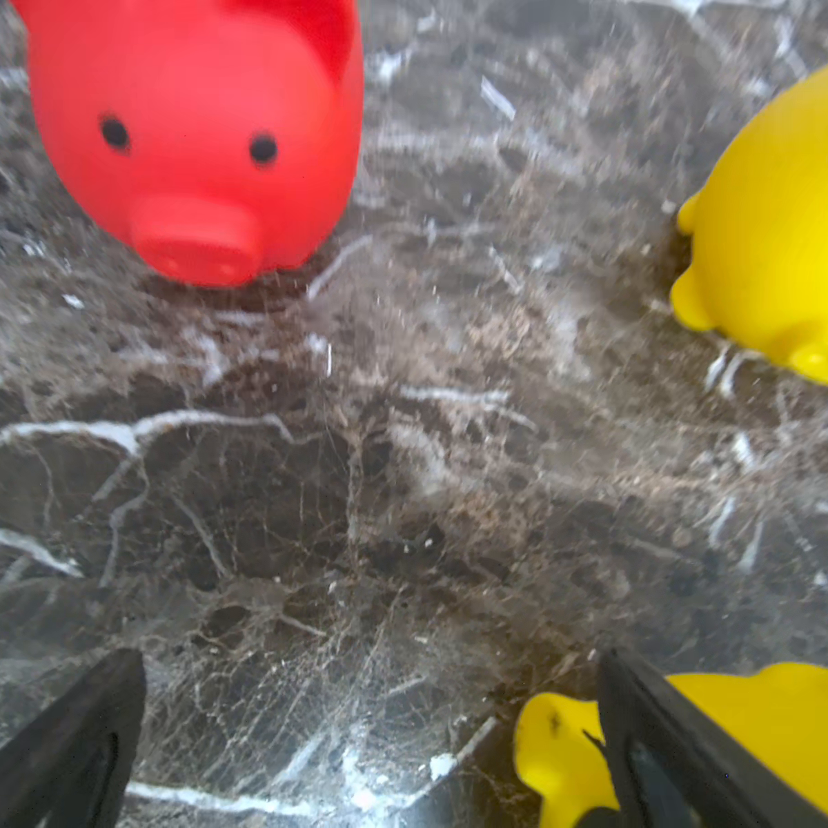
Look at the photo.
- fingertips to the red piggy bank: 13cm
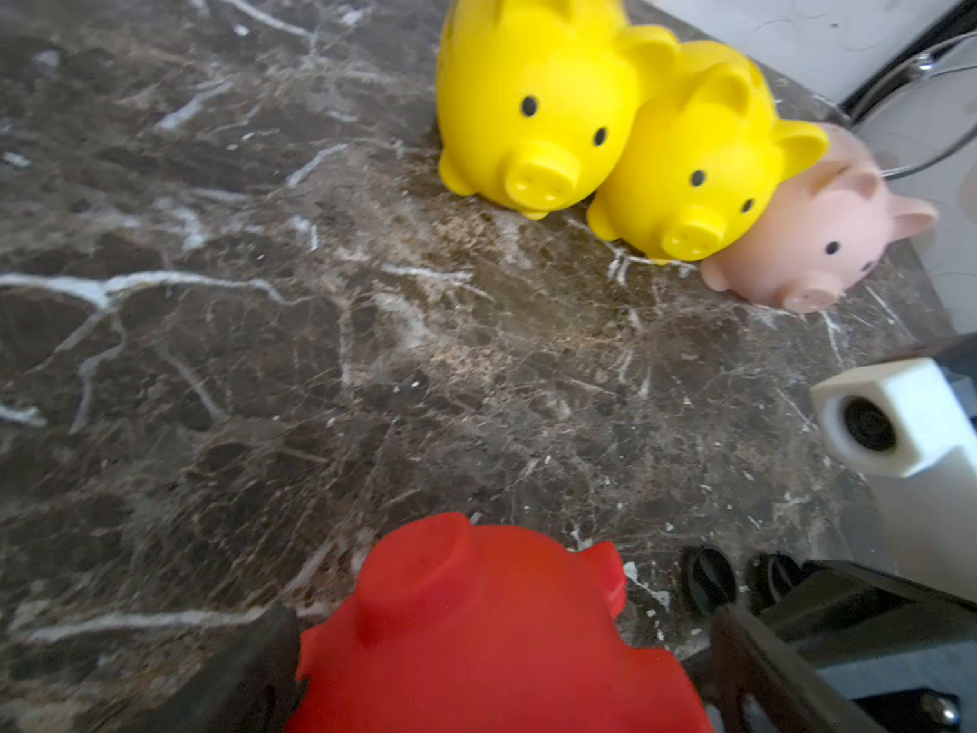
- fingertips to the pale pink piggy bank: 29cm
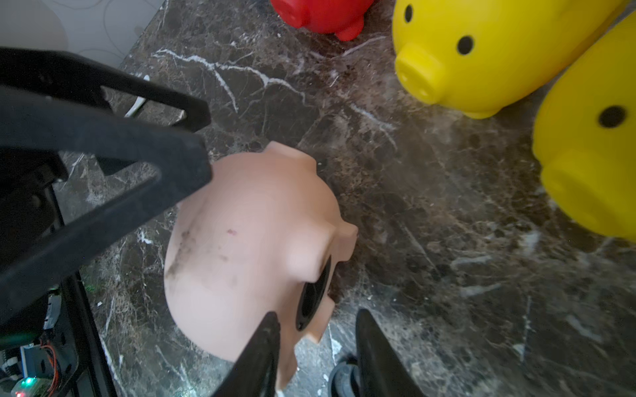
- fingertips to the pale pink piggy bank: 4cm
